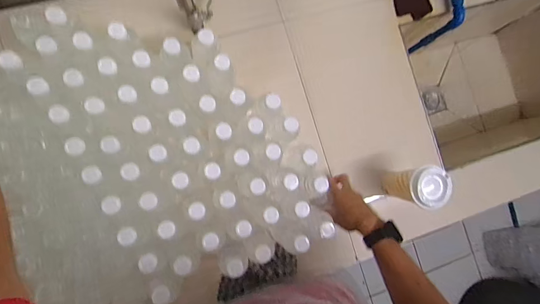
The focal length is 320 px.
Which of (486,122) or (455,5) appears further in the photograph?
(486,122)

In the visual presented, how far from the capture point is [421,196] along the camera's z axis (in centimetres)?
64.6

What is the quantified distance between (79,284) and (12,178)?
7.90 inches

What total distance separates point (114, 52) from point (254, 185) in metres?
0.352

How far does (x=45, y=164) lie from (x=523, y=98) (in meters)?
2.446

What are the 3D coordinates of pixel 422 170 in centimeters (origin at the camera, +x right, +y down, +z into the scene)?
(31.2, 3.8, 65.8)

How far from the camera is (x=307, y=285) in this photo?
25.23 inches

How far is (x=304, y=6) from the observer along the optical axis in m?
0.785

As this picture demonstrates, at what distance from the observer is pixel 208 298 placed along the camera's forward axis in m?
0.719

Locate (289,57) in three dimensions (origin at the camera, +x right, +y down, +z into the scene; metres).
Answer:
(0.048, -0.230, 0.782)

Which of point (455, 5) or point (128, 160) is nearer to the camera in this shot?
point (128, 160)

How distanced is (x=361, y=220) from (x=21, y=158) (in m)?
0.589

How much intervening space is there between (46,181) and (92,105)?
14.3 cm

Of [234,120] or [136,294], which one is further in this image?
[234,120]

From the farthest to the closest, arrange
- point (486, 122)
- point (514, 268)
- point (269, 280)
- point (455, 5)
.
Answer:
point (514, 268), point (486, 122), point (455, 5), point (269, 280)

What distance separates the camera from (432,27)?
89.5 centimetres

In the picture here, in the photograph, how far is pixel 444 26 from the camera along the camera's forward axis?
2.824 ft

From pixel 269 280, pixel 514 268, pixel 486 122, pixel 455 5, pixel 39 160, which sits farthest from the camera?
pixel 514 268

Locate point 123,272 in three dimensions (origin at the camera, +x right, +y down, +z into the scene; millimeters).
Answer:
(-245, 202, 538)

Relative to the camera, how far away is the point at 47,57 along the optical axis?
55.7cm

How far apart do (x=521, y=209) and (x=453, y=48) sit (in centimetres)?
148.7

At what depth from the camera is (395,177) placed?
0.727m

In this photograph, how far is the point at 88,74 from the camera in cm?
56.9
